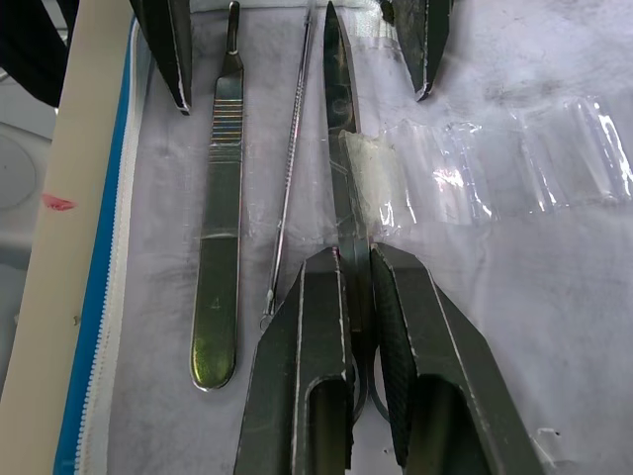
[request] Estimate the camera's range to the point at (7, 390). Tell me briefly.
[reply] Seen from the camera, the point at (7, 390) lies at a depth of 9.6 cm.
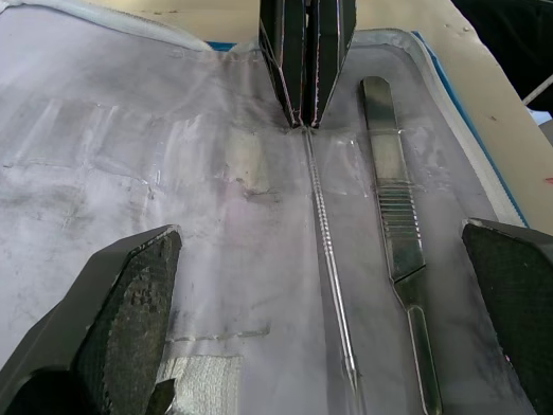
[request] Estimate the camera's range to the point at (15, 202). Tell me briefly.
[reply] Seen from the camera, the point at (15, 202) lies at a depth of 10.4 cm.
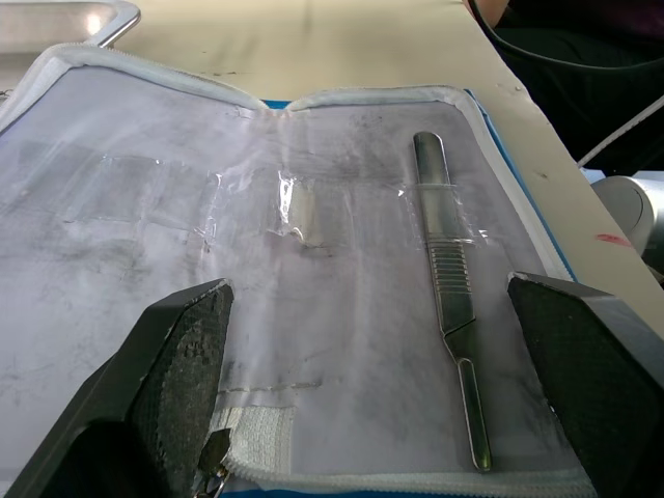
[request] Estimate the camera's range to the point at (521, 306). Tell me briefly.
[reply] Seen from the camera, the point at (521, 306) lies at a depth of 9.7 cm.
